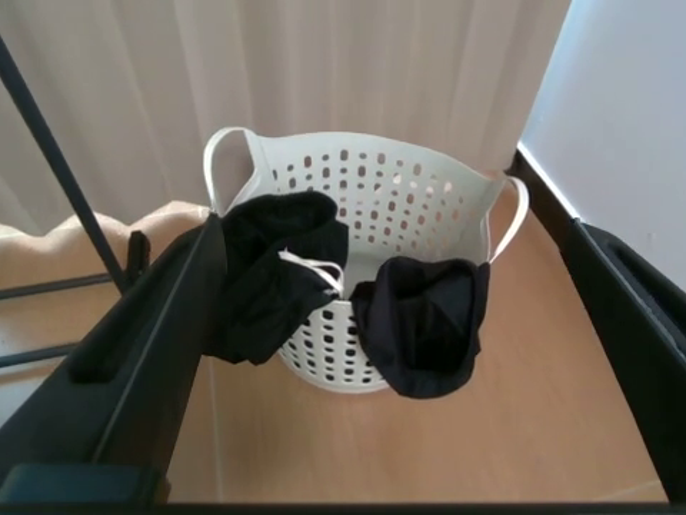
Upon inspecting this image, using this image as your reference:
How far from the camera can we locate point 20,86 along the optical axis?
59.2cm

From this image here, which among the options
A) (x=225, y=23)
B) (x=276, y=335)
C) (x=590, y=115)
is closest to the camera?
(x=276, y=335)

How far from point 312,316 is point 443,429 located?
0.362 metres

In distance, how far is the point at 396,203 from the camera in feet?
3.004

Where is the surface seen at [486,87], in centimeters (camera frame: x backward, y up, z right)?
(-105.2, 38.8, 33.1)

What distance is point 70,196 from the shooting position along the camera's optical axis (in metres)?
0.717

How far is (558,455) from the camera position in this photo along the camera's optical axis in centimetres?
78.9

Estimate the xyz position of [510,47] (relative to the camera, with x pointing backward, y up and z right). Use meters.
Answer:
(-0.990, 0.454, 0.365)

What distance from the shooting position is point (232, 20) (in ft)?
2.720

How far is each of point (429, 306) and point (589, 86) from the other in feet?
2.285

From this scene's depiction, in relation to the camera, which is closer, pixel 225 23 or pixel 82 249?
pixel 225 23

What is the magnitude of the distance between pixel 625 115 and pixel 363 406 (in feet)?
2.458

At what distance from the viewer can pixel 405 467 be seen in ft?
2.531

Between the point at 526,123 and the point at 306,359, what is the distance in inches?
33.45

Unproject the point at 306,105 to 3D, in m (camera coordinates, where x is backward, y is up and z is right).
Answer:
(-0.961, 0.313, -0.073)

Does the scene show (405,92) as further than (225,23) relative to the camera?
Yes

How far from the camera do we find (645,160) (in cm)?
85.5

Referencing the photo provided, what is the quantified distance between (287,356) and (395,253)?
1.100ft

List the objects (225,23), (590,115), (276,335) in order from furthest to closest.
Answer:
(590,115) → (225,23) → (276,335)

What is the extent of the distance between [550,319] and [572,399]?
0.186 meters

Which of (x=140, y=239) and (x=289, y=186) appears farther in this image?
(x=140, y=239)

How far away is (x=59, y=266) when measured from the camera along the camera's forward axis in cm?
103.5

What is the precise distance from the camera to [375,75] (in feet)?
3.144
